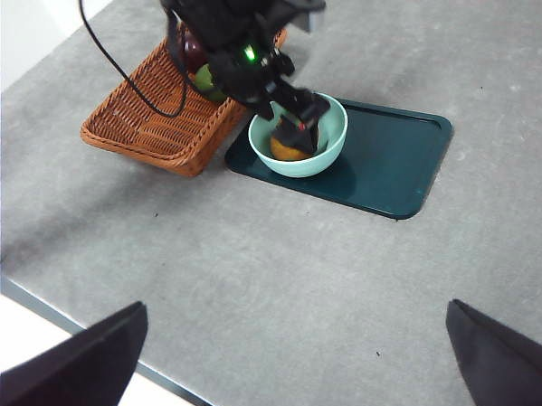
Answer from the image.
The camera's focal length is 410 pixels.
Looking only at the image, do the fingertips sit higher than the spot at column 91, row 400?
yep
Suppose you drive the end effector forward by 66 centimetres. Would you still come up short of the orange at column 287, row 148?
nope
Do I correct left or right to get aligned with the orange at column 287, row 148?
left
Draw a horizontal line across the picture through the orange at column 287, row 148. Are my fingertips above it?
nope
